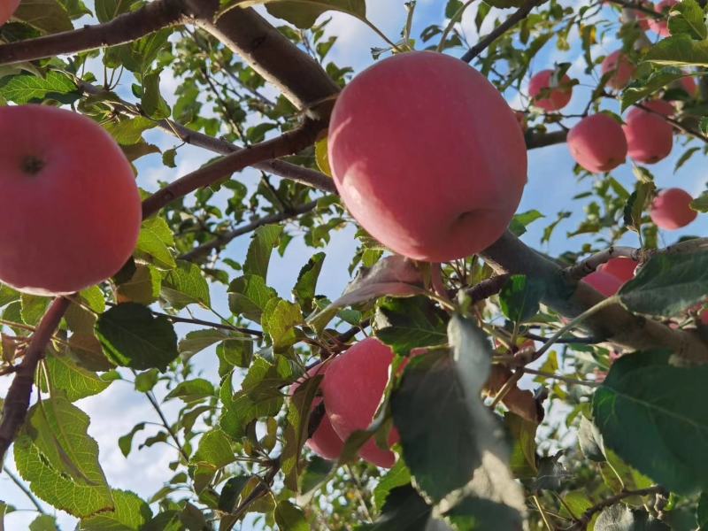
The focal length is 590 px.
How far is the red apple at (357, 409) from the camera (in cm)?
31.7
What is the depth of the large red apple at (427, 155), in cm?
22.1
